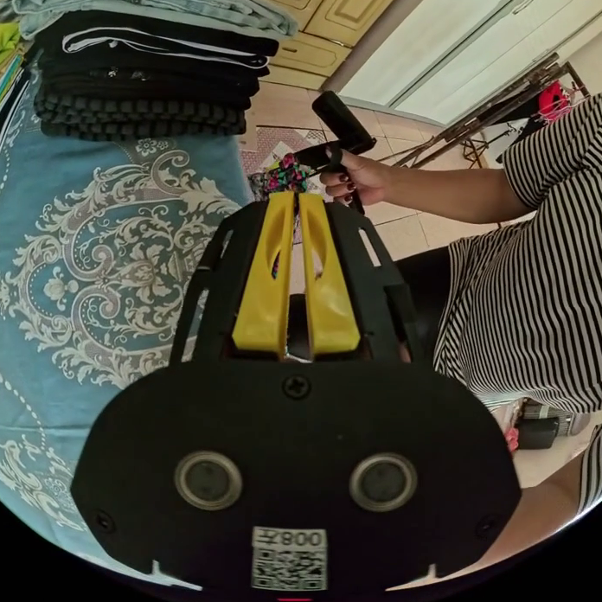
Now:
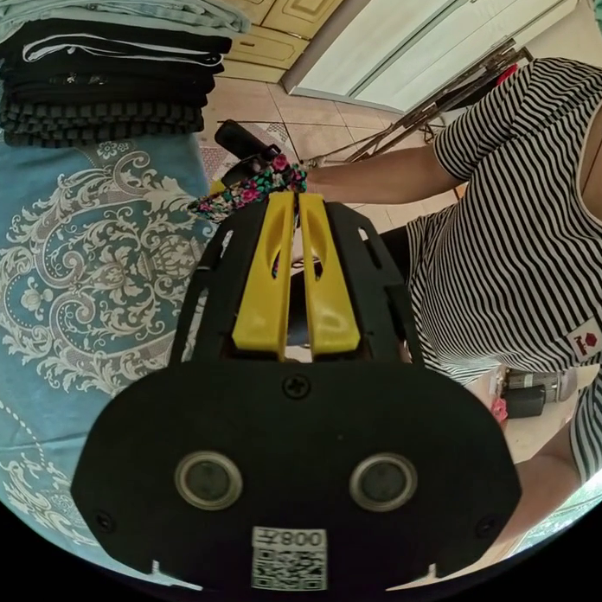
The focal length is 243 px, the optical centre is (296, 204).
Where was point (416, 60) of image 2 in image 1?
[458, 73]
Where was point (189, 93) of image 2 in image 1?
[232, 95]
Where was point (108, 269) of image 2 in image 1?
[138, 266]
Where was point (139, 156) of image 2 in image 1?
[179, 156]
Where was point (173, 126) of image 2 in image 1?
[215, 127]
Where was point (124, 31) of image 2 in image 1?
[168, 27]
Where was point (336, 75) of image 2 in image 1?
[378, 85]
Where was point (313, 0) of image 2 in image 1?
[356, 7]
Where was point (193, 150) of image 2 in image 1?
[233, 153]
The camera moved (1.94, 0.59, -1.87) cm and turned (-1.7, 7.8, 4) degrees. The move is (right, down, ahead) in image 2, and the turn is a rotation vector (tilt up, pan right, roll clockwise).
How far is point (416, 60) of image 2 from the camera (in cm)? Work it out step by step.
Same point in image 1: (458, 73)
Lens distortion: too large to triangulate
Estimated depth ≈ 227.1 cm
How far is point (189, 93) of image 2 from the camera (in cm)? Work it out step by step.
Same point in image 1: (232, 95)
Lens distortion: too large to triangulate
Estimated depth ≈ 55.7 cm
